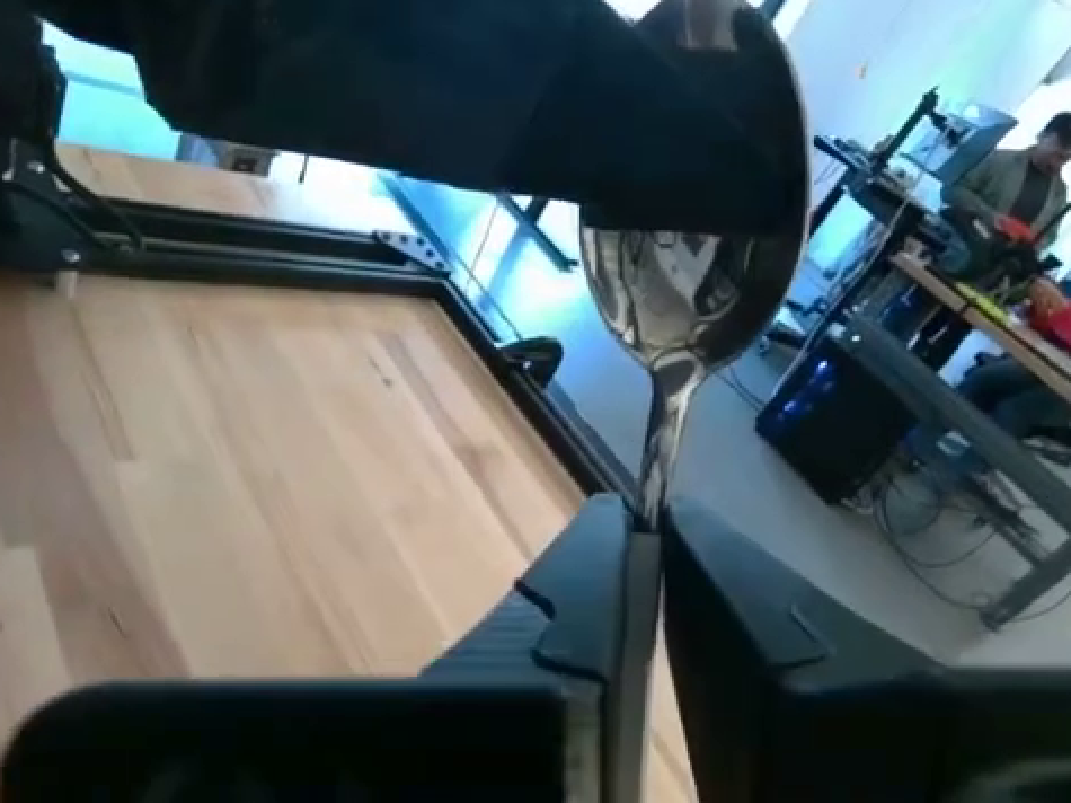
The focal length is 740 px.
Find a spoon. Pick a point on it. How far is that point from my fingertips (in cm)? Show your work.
Where the fingertips would meet: pixel (647, 526), depth ≈ 10.9 cm
Spoon: pixel (688, 287), depth ≈ 11.5 cm
Forward = object depth - fingertip depth = 11.5 - 10.9 = 0.6 cm
Right of the fingertips ≈ 0.7 cm
Down from the fingertips ≈ -3.6 cm
Total distance = sqrt(forward^2 + right^2 + down^2) = sqrt(0.6^2 + 0.7^2 + (-3.6)^2) = 3.7 cm
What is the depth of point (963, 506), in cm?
326.4
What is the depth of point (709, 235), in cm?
11.5
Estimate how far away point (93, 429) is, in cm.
41.1
